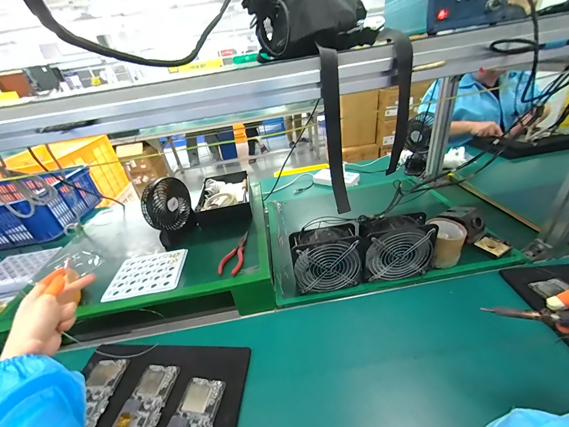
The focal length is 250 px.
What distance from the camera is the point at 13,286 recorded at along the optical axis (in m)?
0.622

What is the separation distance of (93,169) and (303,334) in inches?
68.44

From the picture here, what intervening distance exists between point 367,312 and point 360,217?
20.7cm

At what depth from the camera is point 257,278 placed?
1.738ft

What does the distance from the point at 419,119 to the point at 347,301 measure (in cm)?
78.2

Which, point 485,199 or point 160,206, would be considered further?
point 485,199

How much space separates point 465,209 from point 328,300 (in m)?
0.440

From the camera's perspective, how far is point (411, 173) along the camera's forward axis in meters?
1.009

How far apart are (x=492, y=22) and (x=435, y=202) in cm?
51.1

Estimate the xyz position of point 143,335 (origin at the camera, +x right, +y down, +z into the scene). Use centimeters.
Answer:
(-32.5, 28.1, 57.2)

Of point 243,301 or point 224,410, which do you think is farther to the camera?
point 243,301

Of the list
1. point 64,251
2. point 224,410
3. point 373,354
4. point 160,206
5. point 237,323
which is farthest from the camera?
point 64,251

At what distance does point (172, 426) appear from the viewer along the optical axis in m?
0.403

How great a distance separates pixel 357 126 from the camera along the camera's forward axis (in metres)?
1.825

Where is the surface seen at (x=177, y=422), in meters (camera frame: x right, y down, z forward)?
(-0.176, 0.343, 0.407)

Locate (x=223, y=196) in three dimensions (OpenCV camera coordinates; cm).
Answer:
(-19.5, -5.5, 78.9)

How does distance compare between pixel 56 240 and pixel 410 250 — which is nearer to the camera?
pixel 410 250

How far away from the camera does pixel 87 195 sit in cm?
115.6

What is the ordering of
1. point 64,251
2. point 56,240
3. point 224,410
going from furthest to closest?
1. point 56,240
2. point 64,251
3. point 224,410

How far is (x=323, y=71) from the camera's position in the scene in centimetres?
36.7

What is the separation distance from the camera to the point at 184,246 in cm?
65.5

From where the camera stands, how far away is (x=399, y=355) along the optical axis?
0.488 m

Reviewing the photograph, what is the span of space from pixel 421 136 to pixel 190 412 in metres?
1.066
